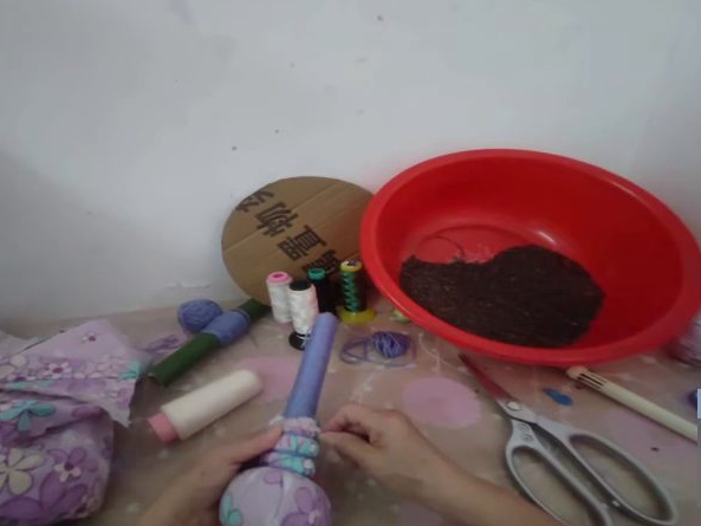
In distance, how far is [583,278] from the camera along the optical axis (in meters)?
0.595

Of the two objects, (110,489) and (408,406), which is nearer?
(110,489)

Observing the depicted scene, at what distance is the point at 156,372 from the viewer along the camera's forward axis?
16.72 inches

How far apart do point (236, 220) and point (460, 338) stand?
38.0 cm

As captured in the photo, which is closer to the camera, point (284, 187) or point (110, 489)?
point (110, 489)

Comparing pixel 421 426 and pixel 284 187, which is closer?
pixel 421 426

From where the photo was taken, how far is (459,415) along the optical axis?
0.414 m

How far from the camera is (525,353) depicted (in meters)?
0.434

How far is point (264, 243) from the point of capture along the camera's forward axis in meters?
0.571

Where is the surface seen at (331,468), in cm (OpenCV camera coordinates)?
(-1.9, 25.3, 34.2)

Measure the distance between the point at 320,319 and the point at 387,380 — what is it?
12.9 cm

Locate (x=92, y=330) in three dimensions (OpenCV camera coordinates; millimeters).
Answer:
(-349, 122, 454)

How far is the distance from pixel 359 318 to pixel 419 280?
120 mm

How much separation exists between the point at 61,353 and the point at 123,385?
0.320 feet

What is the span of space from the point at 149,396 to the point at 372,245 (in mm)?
372

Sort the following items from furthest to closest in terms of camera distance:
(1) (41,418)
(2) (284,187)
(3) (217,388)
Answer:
(2) (284,187)
(3) (217,388)
(1) (41,418)

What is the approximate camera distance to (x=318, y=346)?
1.318 ft

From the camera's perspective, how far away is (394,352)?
486 millimetres

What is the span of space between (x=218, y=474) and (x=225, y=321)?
0.993ft

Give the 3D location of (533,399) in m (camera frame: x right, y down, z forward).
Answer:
(0.194, 0.196, 0.435)

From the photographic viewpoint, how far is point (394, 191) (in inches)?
19.54

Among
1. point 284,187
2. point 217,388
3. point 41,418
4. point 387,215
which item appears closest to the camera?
point 41,418

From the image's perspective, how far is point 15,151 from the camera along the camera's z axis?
1562 mm
